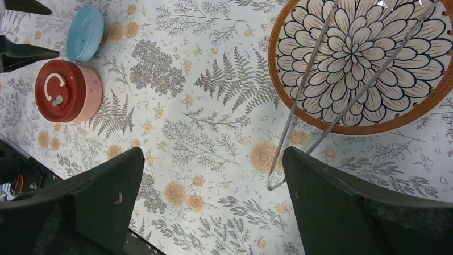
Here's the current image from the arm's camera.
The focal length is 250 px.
Along the direction of approach, how far does the patterned dish @ [275, 50] lie ahead of the tips?
That'd be 7.8 inches.
How far must I translate sideways so my jaws align with the patterned dish @ [275, 50]?
Something like 3.2 inches right.
